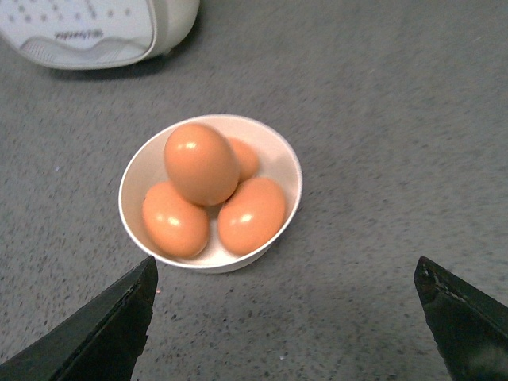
To slide the white bowl at pixel <145, 171> away from the centre of the photo, which side of it should you push on, left or right? Return JSON.
Answer:
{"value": "right"}
With pixel x increasing to the right, is the white bowl at pixel <145, 171>'s x-coordinate minus the image centre's x negative or positive? Return JSON.
Answer:
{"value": "negative"}
